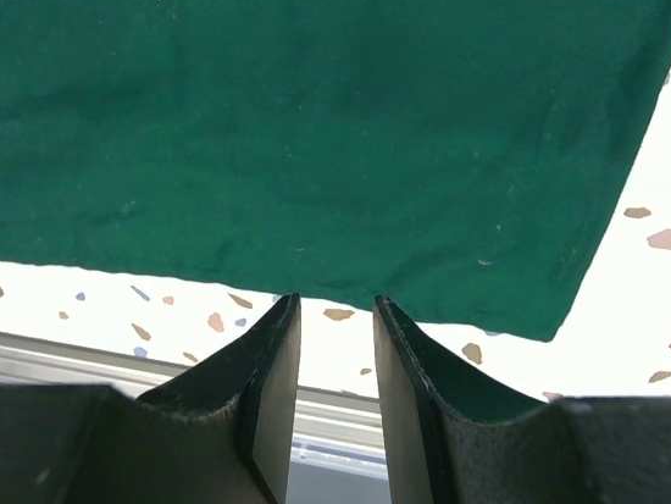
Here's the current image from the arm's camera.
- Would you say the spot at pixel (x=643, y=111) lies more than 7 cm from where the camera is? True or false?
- true
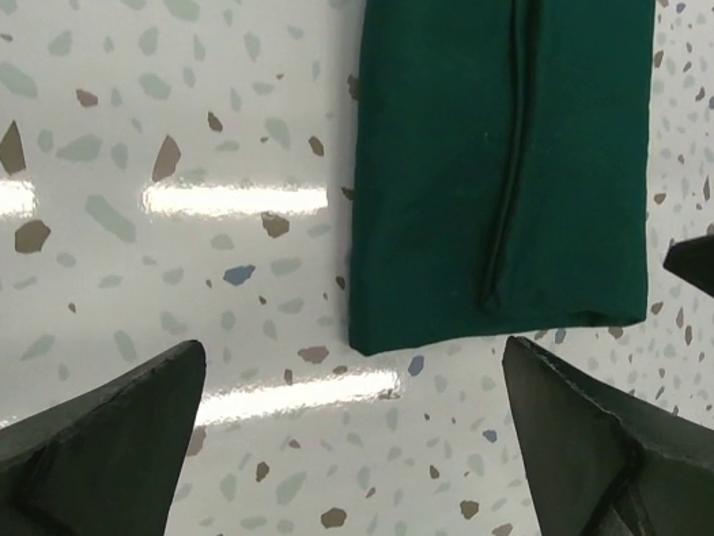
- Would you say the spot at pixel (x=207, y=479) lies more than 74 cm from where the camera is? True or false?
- false
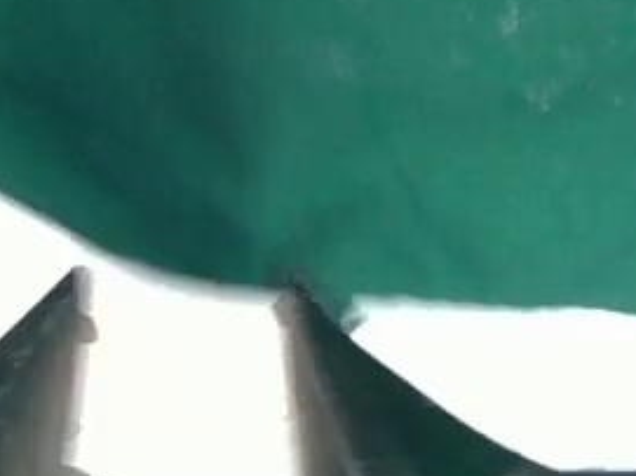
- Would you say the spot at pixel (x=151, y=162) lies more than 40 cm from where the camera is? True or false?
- false
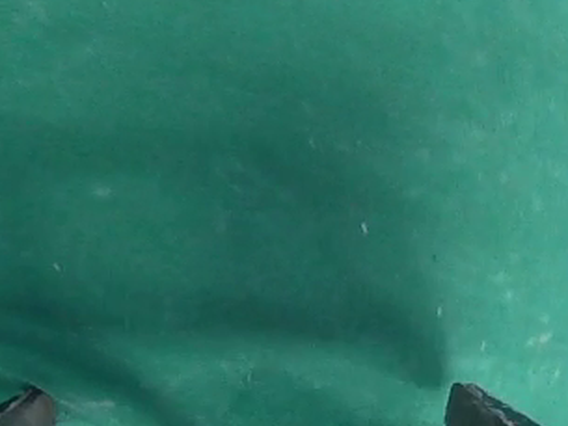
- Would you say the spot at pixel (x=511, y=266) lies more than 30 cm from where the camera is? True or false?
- false
